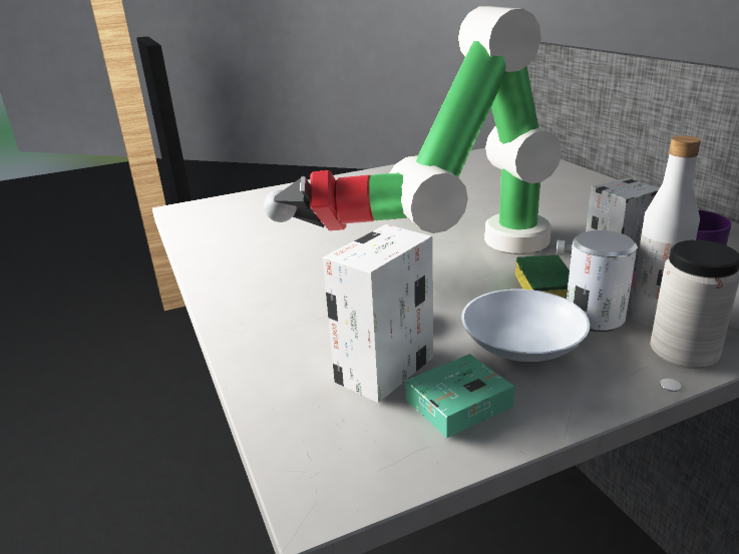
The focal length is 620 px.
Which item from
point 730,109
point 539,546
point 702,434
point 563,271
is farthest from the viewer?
point 539,546

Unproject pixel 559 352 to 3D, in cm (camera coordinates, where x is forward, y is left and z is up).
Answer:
(67.7, -20.9, -8.3)

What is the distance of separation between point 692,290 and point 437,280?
36.0cm

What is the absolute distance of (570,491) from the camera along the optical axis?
1.63 meters

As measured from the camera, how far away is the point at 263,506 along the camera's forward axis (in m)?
0.55

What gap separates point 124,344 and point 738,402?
2.07 meters

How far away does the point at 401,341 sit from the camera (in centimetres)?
67.0

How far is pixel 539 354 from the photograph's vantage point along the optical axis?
26.50 inches

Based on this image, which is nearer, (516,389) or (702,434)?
(516,389)

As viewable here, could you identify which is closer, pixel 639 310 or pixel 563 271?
pixel 639 310

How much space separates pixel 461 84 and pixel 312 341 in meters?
0.39

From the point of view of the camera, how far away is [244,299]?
89.4 cm

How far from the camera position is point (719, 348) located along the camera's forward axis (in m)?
0.68

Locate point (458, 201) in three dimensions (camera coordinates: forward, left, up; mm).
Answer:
(789, -114, 96)

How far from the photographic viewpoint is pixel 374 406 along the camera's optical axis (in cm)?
66.2

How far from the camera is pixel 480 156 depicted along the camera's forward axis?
1469 millimetres

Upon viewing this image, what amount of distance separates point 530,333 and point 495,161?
31.9 centimetres
